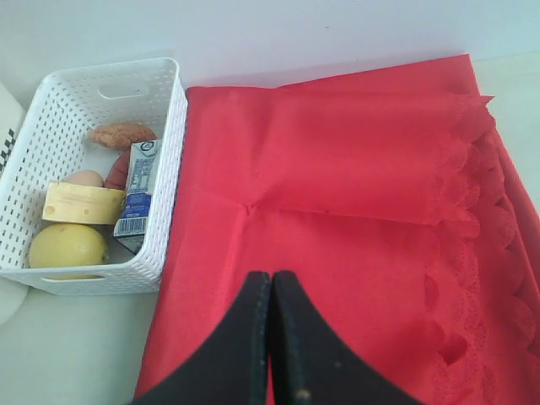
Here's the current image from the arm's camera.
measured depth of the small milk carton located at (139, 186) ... 0.38 m.
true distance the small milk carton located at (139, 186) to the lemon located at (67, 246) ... 0.08 m.
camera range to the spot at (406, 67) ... 0.43 m.
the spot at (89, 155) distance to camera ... 0.47 m.
